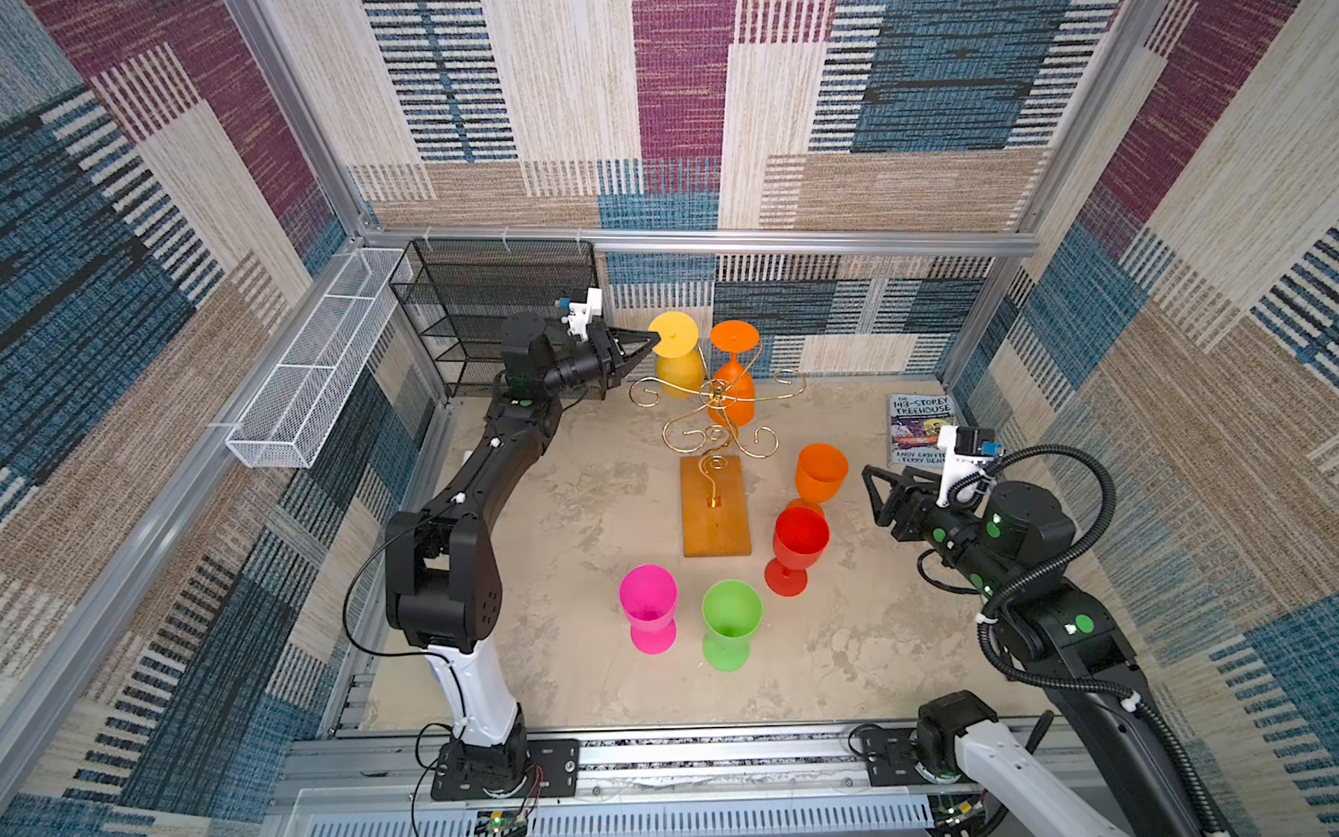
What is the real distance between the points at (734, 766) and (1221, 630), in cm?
64.4
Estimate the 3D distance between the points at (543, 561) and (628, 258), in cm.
59.5
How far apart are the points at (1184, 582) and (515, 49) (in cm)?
116.0
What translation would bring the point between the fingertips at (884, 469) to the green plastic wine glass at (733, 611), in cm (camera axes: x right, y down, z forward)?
-18.4, 22.5, 12.1
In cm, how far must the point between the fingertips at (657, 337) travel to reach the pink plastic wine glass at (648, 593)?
38.8
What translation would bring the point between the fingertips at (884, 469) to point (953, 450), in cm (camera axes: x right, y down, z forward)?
3.4, -2.9, -10.6
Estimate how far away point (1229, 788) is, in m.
0.651
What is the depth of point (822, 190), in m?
0.927
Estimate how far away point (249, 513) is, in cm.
70.7
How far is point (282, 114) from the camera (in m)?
0.779
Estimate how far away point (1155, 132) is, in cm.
72.1
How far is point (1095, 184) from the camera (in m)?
0.831
